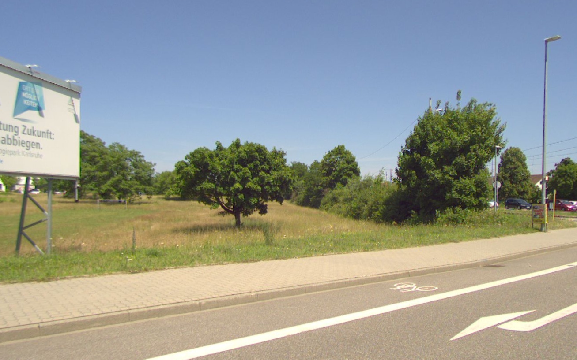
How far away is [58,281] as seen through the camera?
23.0ft

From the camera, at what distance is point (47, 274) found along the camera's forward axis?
7.35m

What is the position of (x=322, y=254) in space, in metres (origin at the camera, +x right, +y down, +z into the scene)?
(0.86, 1.84, 11.00)

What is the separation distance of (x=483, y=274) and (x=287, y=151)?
24889 mm

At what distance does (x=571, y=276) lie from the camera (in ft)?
29.9

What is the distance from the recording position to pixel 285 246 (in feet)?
36.7

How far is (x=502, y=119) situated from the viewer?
35.3 meters

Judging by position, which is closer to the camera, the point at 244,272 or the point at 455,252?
the point at 244,272

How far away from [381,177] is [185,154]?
39708mm

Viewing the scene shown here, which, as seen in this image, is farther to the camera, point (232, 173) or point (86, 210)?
point (86, 210)

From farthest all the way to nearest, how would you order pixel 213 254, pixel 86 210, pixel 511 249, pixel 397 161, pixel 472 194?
pixel 86 210
pixel 397 161
pixel 472 194
pixel 511 249
pixel 213 254

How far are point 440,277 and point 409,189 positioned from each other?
31737mm

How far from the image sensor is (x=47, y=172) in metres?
18.2

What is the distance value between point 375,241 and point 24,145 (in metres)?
13.6

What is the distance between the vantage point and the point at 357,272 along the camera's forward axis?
29.1ft

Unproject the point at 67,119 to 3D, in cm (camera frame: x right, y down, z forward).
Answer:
(-961, -252, 1939)

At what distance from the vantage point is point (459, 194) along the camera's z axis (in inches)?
1349

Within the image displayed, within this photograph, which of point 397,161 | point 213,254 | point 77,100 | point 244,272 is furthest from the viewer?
point 397,161

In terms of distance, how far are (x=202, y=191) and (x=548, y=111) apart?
23.8m

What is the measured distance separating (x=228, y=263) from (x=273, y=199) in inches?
1007

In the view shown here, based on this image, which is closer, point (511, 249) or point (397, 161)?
point (511, 249)

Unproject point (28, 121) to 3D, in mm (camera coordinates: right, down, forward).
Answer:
(-10050, -2157, 17187)

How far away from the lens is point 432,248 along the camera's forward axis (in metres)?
13.0
